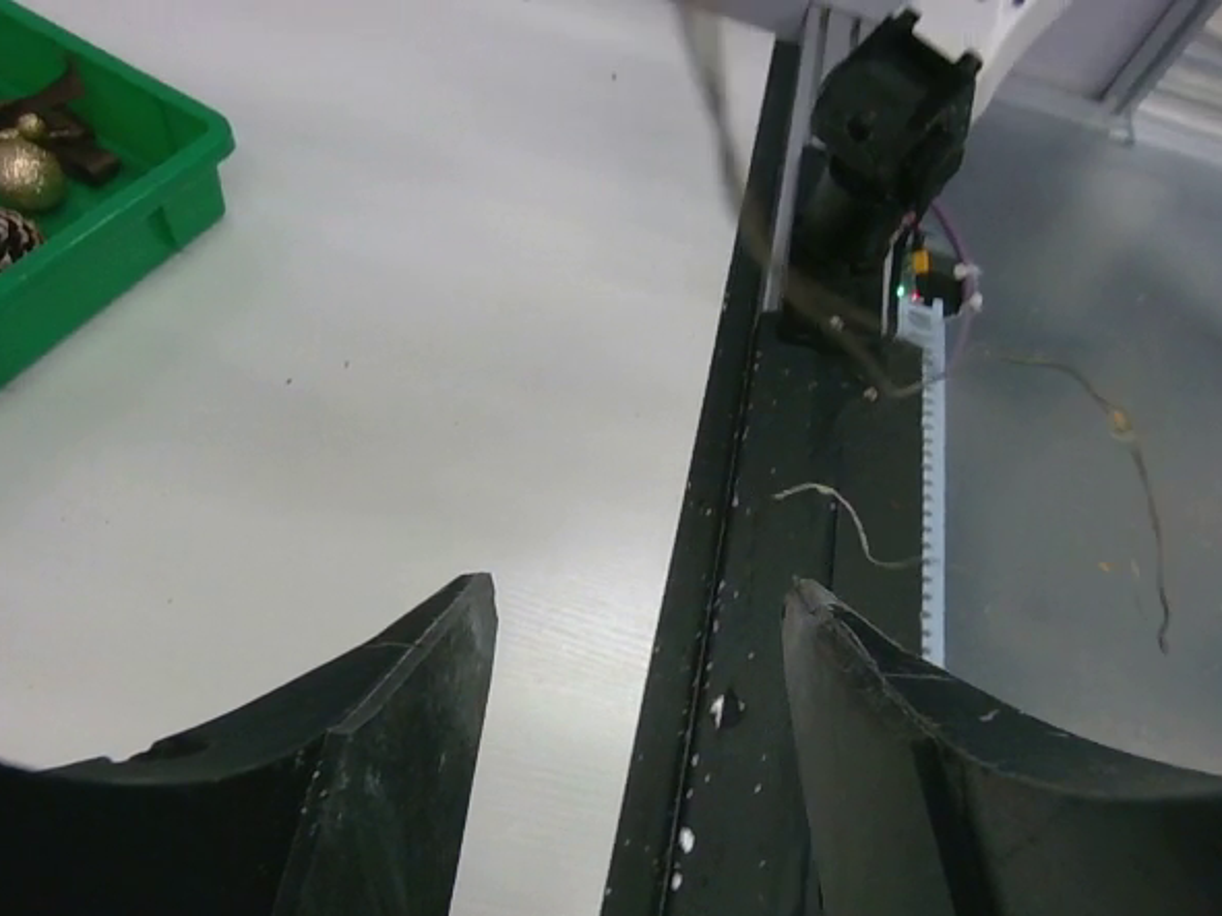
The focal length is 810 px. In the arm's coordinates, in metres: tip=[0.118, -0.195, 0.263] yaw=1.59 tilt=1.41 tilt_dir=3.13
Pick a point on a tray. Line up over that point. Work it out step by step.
Tray: at (110, 236)
Going straight down, the gripper lands at: (540, 820)
Offset right in the picture ≈ -0.246 m
Offset up in the picture ≈ 0.267 m
Picture right, in the arm's axes = (cos(yaw), sin(yaw)) = (cos(1.59), sin(1.59)) = (-0.019, 1.000)
Picture up, in the arm's axes = (-sin(yaw), cos(yaw)) = (-1.000, -0.019)
Move = offset right × picture right + offset up × picture up = -0.246 × (-0.019, 1.000) + 0.267 × (-1.000, -0.019) = (-0.262, -0.251) m
New position = tip + move = (0.118, -0.195) + (-0.262, -0.251) = (-0.144, -0.446) m
Length of the move = √((-0.262)² + (-0.251)²) = 0.363 m
Lined up before moving (within 0.02 m)? 0.363 ≥ 0.02, so no
